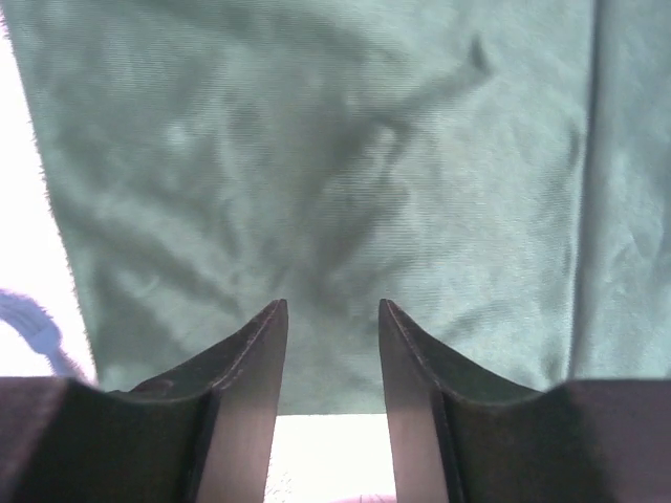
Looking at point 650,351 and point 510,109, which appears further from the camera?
point 650,351

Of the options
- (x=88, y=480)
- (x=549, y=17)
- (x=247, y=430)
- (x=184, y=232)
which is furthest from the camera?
(x=184, y=232)

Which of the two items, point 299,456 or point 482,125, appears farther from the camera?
point 299,456

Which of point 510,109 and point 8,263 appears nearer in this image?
point 510,109

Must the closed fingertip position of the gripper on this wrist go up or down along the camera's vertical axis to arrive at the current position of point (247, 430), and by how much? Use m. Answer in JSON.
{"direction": "down", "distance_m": 0.018}

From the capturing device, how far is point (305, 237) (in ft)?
0.615

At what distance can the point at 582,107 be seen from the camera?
16.4 centimetres

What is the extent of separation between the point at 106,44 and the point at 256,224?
0.097 m

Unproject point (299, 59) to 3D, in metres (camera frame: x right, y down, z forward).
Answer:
(-0.015, -0.080, 0.167)

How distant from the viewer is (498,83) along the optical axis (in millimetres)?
164

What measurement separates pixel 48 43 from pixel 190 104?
0.211ft

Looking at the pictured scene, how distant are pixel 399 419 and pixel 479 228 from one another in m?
0.106

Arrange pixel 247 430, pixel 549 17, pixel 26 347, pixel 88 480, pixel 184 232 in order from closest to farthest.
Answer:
pixel 88 480, pixel 247 430, pixel 549 17, pixel 184 232, pixel 26 347

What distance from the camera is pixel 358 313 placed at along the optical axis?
0.196 meters

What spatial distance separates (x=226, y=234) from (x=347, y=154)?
0.216ft

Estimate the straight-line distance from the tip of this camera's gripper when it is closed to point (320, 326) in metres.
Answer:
0.053

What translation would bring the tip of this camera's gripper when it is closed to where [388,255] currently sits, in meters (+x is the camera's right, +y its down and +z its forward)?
(0.025, -0.020, 0.038)

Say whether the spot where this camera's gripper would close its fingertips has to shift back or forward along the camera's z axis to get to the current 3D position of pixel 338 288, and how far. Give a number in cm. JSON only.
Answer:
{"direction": "forward", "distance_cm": 4.4}

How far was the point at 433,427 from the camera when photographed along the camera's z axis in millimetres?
68

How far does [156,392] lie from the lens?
68 millimetres

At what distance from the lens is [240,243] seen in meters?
0.191

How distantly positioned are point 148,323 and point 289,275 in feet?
0.256

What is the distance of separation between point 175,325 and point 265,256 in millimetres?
60

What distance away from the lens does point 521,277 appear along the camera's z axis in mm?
186

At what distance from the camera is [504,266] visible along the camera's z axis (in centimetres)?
18.5

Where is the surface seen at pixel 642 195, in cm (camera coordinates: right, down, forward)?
(13.0, -2.6, 17.2)

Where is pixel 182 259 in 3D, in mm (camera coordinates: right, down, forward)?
(-72, 2, 195)
